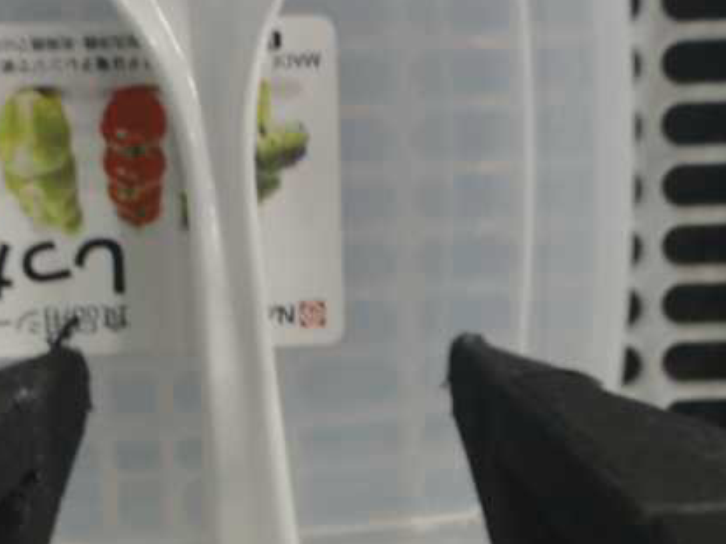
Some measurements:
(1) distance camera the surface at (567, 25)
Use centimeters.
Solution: Roughly 18.4 centimetres
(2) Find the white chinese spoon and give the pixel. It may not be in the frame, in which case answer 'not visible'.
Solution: (221, 172)
